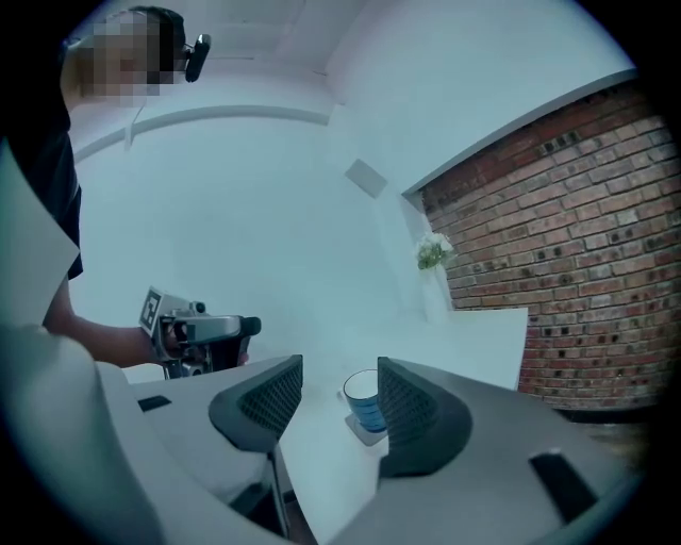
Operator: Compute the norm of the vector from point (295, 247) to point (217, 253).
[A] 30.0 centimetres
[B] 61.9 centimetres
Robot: [A] 30.0 centimetres
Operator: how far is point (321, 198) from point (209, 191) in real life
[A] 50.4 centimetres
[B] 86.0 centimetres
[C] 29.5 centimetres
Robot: [A] 50.4 centimetres
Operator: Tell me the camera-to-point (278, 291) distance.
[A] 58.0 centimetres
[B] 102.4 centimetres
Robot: [A] 58.0 centimetres
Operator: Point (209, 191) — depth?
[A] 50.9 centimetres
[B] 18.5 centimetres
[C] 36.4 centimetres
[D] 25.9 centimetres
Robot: [A] 50.9 centimetres
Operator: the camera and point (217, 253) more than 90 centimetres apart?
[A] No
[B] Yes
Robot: [A] No
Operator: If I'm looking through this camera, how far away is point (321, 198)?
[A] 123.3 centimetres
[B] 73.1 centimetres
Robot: [B] 73.1 centimetres
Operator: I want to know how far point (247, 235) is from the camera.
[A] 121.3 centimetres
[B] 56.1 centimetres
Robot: [B] 56.1 centimetres
